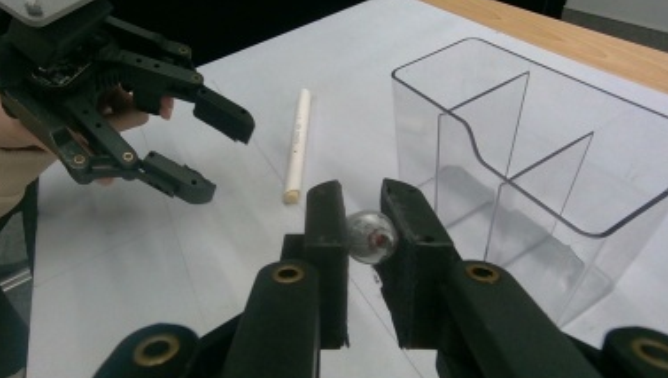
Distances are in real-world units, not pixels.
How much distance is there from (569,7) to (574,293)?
1.835m

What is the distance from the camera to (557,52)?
420 mm

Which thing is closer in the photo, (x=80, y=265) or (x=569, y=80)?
(x=569, y=80)

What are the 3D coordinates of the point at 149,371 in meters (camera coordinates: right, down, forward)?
(-0.025, 0.025, 0.051)

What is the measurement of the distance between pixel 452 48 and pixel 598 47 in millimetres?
297

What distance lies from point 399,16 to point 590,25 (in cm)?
147.1

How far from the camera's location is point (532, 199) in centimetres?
15.5

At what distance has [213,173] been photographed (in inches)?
13.19

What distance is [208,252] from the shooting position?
273mm

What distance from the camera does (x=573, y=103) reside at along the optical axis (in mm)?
187

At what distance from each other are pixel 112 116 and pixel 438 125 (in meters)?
0.213

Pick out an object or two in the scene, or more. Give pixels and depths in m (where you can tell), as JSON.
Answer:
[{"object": "clear divided organizer", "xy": [564, 157]}, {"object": "white stick", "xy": [298, 142], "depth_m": 0.328}]

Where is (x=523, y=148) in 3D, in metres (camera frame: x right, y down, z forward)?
(0.112, -0.024, 0.229)

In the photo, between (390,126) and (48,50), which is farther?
(390,126)

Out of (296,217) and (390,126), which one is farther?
(390,126)

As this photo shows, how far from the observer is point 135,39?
232 millimetres

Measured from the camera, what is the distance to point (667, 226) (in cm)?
23.2

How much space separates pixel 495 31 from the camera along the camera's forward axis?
43.2 cm
